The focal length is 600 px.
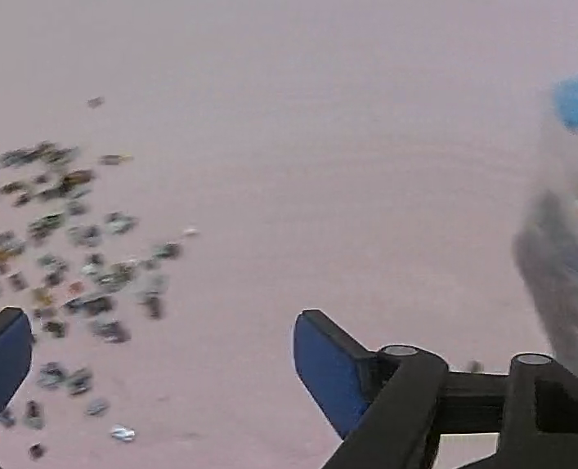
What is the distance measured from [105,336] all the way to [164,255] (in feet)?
0.254

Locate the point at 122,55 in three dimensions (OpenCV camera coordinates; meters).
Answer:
(-0.166, -0.181, 0.581)

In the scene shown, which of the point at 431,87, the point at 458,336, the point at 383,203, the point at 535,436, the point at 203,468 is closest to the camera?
the point at 535,436

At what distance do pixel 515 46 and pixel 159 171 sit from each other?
0.373 m

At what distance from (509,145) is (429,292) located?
16.1 cm

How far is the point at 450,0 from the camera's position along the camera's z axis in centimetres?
60.7

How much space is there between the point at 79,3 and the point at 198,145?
0.930ft

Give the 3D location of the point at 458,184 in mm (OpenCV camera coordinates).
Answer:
(138, -38, 480)

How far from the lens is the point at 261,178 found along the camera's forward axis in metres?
0.489

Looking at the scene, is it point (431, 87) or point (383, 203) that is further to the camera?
point (431, 87)

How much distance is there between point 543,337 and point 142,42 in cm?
46.9

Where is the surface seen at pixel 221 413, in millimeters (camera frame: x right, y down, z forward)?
(-41, 118, 389)

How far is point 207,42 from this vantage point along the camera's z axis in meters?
0.586

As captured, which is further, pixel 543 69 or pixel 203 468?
pixel 543 69

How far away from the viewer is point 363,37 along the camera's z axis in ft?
1.898

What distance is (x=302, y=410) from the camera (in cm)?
38.9

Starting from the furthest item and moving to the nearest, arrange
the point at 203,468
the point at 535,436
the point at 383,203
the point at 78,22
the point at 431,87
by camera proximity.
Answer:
1. the point at 78,22
2. the point at 431,87
3. the point at 383,203
4. the point at 203,468
5. the point at 535,436

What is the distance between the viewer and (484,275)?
1.432ft

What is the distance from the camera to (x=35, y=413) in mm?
387

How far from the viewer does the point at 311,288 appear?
437 mm

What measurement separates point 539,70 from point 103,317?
45.6 cm

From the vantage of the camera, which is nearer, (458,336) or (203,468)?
(203,468)

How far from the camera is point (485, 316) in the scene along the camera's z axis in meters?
0.420
